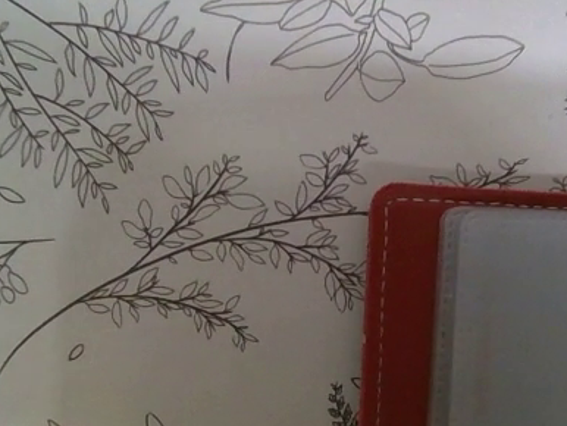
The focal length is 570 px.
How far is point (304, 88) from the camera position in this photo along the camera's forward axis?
4.57 inches

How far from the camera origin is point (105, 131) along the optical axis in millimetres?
119

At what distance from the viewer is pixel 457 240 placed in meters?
0.107

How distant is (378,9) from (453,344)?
6.8cm

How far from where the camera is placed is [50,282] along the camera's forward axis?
0.120 m

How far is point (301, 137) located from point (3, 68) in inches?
2.37

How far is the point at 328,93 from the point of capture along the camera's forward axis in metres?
0.116

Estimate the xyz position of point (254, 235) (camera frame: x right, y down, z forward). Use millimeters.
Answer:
(-5, 5, 117)

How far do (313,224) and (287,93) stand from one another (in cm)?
2.7

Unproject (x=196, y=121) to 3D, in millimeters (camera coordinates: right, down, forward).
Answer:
(-17, -18, 118)

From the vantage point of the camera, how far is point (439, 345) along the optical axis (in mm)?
108

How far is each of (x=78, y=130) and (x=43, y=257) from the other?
0.026 m

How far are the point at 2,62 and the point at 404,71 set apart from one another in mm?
80

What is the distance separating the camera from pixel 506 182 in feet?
0.369

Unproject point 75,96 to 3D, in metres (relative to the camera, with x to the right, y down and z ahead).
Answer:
(-0.041, -0.023, 0.120)

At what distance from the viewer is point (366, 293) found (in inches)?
4.46

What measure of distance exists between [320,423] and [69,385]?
0.051 metres

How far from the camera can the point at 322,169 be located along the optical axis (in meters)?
0.116
